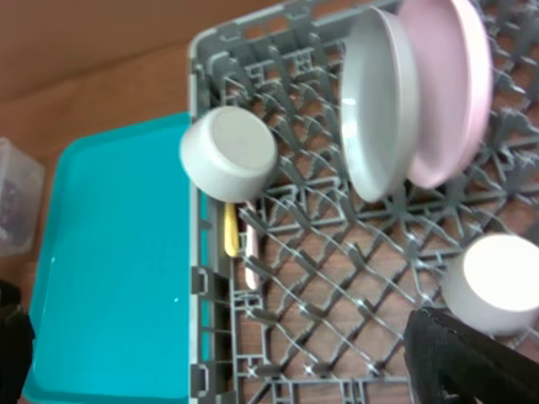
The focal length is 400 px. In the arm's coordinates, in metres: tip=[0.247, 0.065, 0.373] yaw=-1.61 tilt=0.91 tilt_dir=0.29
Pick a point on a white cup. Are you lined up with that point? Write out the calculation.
White cup: pixel (499, 281)
Spot straight below the gripper: (359, 349)
Gap right in the picture ≈ 0.114 m
Gap up in the picture ≈ 0.045 m
Picture right, in the arm's axes = (cos(yaw), sin(yaw)) = (cos(-1.61), sin(-1.61)) = (-0.039, -0.999)
Picture up, in the arm's axes = (-sin(yaw), cos(yaw)) = (0.999, -0.039)
Move = gap right * picture right + gap up * picture up = 0.114 * (-0.039, -0.999) + 0.045 * (0.999, -0.039) = (0.041, -0.116) m
Target = tip + move = (0.247, 0.065) + (0.041, -0.116) = (0.288, -0.051) m
Distance to move = sqrt(0.041^2 + (-0.116)^2) = 0.123 m
Lined up (within 0.02 m)? 0.123 >= 0.02, so no
